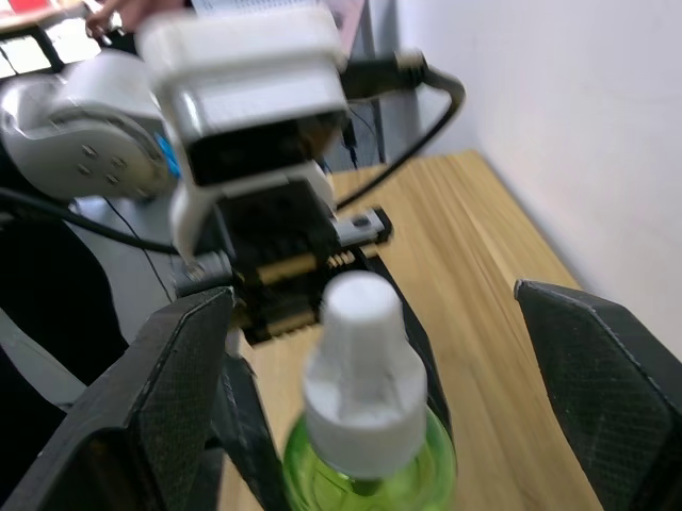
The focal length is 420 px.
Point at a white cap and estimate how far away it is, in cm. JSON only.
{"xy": [366, 377], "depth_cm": 9.3}
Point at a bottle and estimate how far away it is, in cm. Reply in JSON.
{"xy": [368, 447], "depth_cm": 9.5}
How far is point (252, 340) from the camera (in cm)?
14.8
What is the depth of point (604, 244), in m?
0.317
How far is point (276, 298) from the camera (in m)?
0.143
